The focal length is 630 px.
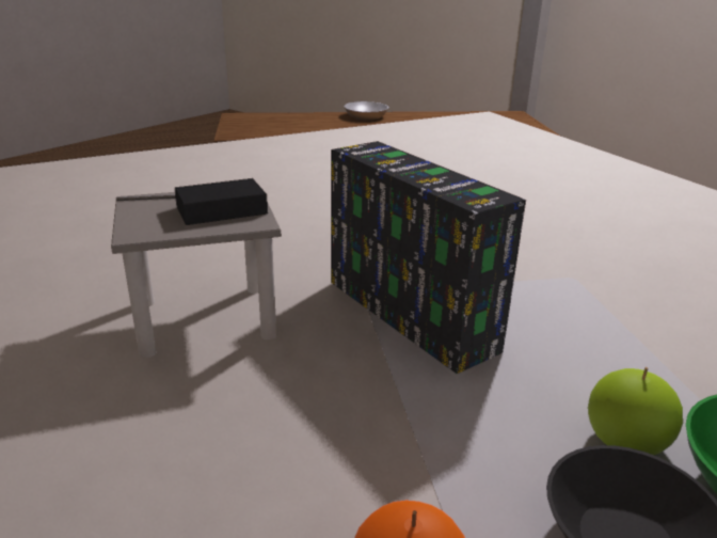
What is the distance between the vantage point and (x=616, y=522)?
0.419 metres

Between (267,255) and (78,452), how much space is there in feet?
0.719

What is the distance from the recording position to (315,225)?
2.828ft

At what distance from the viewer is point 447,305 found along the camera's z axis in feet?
1.811

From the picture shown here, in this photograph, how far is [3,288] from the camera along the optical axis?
2.264 feet

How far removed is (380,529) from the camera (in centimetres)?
34.2

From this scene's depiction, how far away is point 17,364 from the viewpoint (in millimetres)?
568

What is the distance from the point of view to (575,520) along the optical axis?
1.367 feet

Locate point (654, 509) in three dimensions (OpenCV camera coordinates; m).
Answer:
(0.201, 0.163, 0.425)

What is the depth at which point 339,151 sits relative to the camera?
638mm

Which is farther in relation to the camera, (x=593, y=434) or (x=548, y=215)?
(x=548, y=215)

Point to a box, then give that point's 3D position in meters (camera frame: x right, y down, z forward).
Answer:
[425,250], at (0.059, -0.017, 0.558)

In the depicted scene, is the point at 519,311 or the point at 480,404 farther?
the point at 519,311

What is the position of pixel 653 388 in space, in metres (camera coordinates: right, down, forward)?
(0.215, 0.087, 0.457)

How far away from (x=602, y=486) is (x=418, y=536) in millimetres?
173

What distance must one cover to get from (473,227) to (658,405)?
18.7cm

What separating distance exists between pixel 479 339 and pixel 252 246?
0.259m

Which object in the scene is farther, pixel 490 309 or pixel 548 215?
pixel 548 215
